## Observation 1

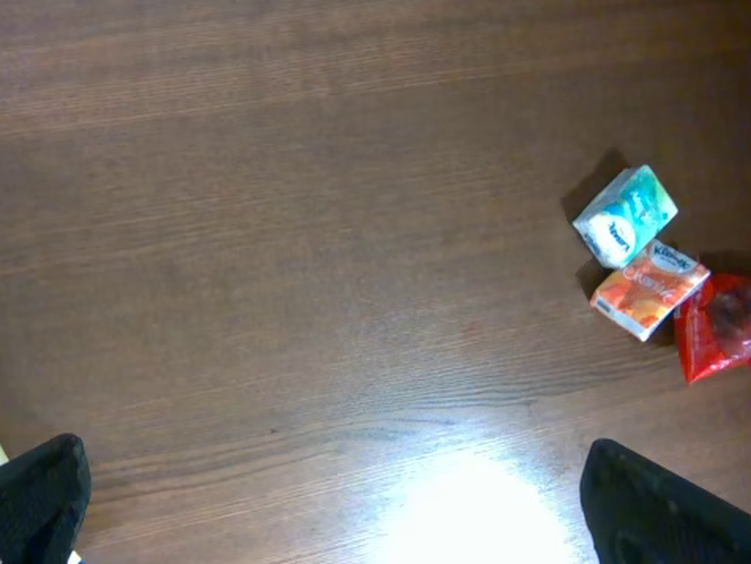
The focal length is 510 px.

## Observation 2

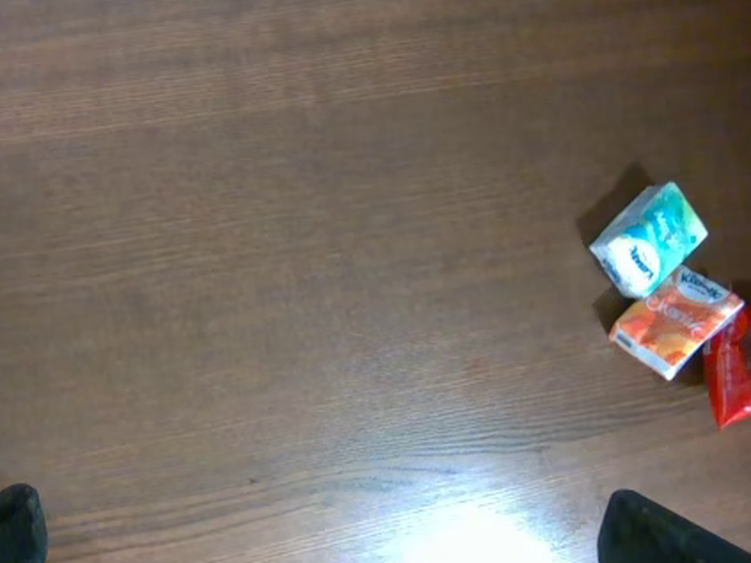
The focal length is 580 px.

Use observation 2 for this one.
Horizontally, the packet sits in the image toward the right.
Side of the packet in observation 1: right.
